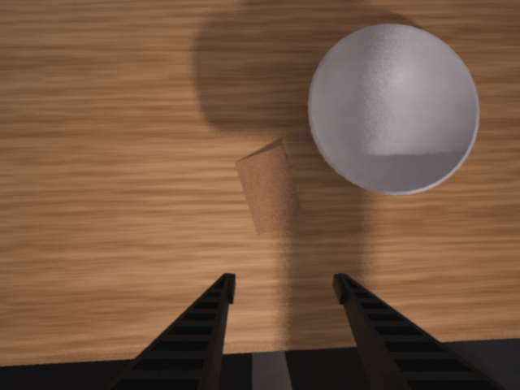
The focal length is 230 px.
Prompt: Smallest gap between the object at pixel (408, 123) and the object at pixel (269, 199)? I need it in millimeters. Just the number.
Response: 37

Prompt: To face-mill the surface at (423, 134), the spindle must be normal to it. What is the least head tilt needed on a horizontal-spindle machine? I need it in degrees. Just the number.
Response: 47

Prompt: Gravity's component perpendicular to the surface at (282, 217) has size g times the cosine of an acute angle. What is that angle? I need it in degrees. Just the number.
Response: 14

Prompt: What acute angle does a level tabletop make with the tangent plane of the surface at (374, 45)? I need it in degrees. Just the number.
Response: 64

